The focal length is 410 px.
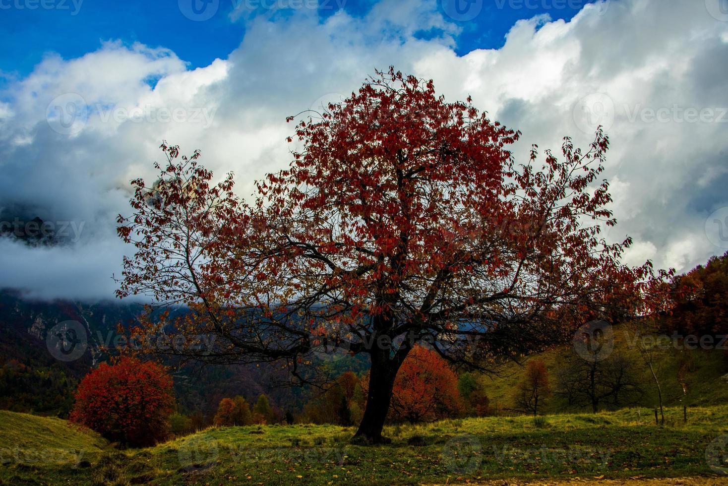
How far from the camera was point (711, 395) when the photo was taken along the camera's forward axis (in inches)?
1633

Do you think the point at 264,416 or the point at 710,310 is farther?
the point at 264,416

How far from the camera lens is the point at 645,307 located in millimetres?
11375

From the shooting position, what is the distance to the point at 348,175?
39.2ft

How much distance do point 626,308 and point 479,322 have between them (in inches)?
159

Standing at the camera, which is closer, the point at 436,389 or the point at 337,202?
the point at 337,202

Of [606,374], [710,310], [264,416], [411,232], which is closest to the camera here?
[411,232]

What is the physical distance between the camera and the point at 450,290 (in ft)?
35.8

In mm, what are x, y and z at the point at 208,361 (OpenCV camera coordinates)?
(-4609, 3495, 12203)

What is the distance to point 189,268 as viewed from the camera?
11.7 meters

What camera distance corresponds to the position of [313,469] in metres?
9.66

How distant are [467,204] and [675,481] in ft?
24.4

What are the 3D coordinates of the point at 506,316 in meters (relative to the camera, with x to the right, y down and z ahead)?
(4.11, 2.12, 11.95)

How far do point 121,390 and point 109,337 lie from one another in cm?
2641

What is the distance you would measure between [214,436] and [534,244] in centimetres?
1801

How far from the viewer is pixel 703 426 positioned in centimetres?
1884

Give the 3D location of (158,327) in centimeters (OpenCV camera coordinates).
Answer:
(-580, 237, 1166)

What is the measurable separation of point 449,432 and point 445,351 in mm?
5040

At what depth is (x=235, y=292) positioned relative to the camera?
11094mm

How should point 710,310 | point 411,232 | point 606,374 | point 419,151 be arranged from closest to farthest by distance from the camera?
1. point 411,232
2. point 419,151
3. point 710,310
4. point 606,374

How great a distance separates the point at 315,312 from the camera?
449 inches

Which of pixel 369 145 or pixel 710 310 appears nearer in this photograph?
pixel 369 145

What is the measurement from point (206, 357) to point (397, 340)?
20.6 ft
